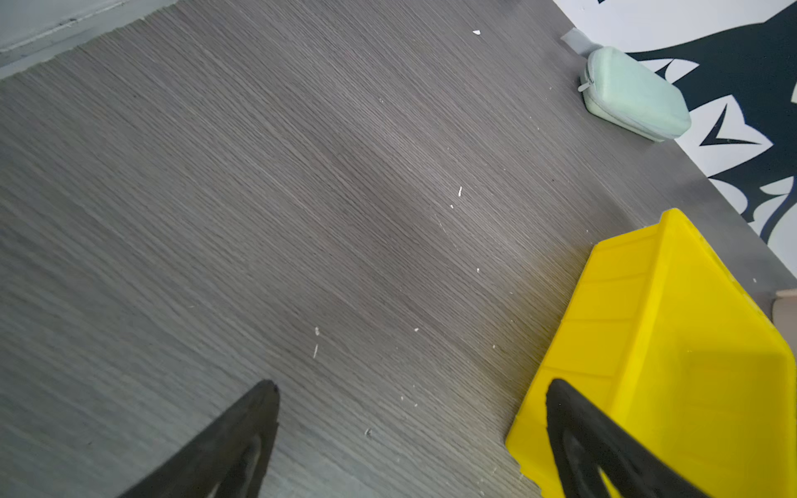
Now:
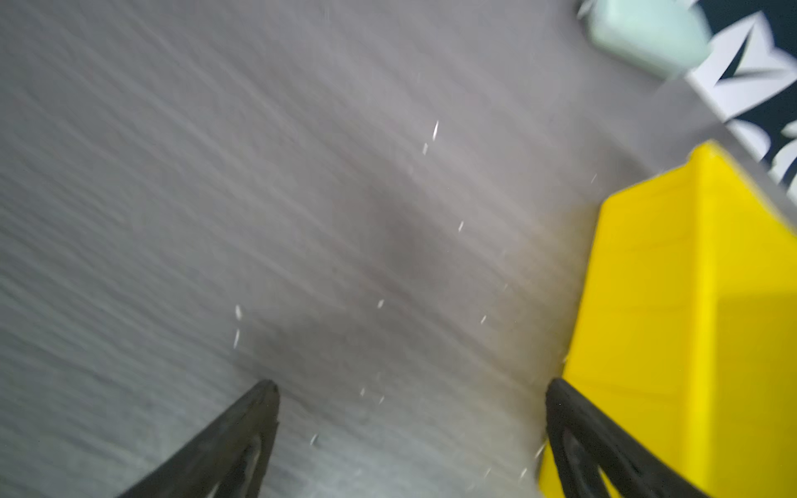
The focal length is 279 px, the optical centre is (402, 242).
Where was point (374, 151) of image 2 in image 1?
[414, 209]
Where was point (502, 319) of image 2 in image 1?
[509, 346]
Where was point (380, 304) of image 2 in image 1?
[416, 329]
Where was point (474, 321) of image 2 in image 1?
[487, 346]
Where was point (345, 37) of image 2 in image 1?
[394, 119]
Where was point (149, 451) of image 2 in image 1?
hidden
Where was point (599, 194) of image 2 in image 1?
[590, 245]
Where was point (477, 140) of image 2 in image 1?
[492, 199]
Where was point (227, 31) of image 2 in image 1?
[313, 118]
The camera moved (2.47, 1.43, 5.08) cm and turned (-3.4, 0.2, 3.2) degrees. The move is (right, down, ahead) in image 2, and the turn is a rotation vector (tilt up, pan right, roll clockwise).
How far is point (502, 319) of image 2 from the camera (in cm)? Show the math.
Match in image 1: (509, 346)
Lens distortion: small
With the camera's turn undone = (509, 346) rotated by (3.4, -0.2, -3.2) degrees = (511, 321)
Parallax in x = 511 - 502 = 9 px, too small to triangulate
Depth ~ 18.3 cm
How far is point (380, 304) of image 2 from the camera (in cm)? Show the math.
Match in image 1: (416, 329)
Lens distortion: small
With the camera's turn undone = (416, 329) rotated by (3.4, -0.2, -3.2) degrees = (419, 310)
Parallax in x = 419 - 380 = 39 px
Pixels from centre = 419 - 402 = 17 px
Depth = (focal length * move right - pixels from centre * move ahead) / parallax = (279 * 2.47 - 17 * 5.08) / 39 = (689.13 - 86.36) / 39 = 602.77 / 39 = 15.5 cm
